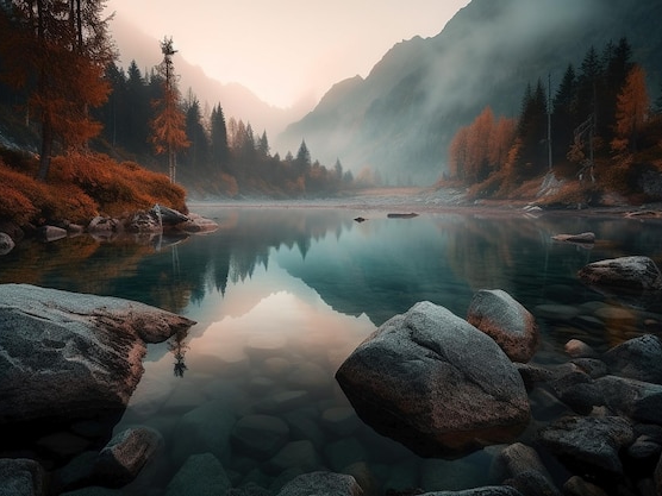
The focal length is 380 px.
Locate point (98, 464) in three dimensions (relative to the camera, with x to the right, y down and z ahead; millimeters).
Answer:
(-2346, 2183, 3769)

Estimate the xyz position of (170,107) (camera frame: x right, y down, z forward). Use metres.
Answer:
(-17.42, -15.26, 40.73)

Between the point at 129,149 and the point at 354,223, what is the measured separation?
6099 centimetres

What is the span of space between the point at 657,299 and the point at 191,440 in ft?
41.0

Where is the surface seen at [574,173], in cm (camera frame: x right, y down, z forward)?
(3407, -1050, 5290)

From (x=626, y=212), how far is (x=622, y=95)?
19806 millimetres

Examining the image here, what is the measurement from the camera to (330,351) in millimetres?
7410

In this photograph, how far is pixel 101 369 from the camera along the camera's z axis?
517cm

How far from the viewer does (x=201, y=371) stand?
20.7ft

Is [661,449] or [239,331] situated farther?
[239,331]

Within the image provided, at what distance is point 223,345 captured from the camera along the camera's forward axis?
759 centimetres

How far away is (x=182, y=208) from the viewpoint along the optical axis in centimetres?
3400

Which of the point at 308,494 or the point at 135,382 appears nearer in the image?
the point at 308,494

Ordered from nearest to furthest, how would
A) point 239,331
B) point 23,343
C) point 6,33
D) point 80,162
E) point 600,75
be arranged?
point 23,343, point 239,331, point 6,33, point 80,162, point 600,75

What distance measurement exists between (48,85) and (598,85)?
218ft

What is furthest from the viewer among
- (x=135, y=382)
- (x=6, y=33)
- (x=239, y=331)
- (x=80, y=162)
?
(x=80, y=162)

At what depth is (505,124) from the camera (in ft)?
263

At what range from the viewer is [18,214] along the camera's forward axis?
18922 millimetres

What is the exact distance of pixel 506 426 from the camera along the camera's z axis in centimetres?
486

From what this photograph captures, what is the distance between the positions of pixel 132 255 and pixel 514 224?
3322 centimetres

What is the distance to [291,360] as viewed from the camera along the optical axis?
22.7 ft

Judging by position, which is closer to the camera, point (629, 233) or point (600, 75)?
point (629, 233)

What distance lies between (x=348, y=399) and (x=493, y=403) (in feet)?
6.50
